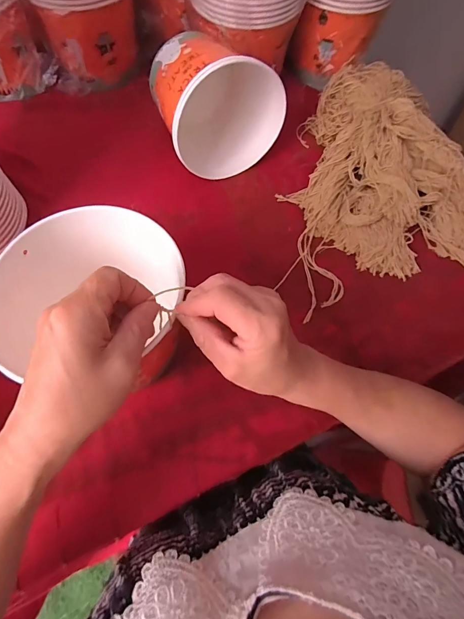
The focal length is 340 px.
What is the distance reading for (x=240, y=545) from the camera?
261 mm

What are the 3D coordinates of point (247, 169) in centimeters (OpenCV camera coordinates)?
(2.5, -21.7, 50.3)

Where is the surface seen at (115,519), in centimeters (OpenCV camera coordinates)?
(-11.2, 19.9, 34.8)

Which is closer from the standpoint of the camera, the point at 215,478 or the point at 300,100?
the point at 215,478

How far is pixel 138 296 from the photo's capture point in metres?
0.251

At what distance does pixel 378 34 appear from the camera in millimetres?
1556

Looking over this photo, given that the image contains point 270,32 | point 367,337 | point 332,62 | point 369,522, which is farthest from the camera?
point 332,62

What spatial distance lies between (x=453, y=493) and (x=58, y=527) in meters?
0.345

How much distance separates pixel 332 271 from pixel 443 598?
0.325m

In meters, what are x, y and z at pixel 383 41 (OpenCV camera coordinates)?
(0.723, -1.281, 1.507)

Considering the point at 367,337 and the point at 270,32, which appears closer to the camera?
the point at 367,337

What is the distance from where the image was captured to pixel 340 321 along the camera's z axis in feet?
1.399

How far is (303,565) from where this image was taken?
0.748ft

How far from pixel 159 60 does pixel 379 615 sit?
596 millimetres

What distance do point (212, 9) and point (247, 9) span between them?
4.8 cm

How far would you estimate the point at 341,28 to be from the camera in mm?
505

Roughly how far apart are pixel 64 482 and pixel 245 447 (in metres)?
0.180

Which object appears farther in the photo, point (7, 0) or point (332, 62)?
point (332, 62)

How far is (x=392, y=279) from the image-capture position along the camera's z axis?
17.50 inches

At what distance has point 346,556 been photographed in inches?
8.97

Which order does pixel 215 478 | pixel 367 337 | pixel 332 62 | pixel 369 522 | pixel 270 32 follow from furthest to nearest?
1. pixel 332 62
2. pixel 270 32
3. pixel 367 337
4. pixel 215 478
5. pixel 369 522

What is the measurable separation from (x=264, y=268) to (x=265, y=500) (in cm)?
26.0

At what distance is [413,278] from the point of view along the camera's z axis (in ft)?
1.467
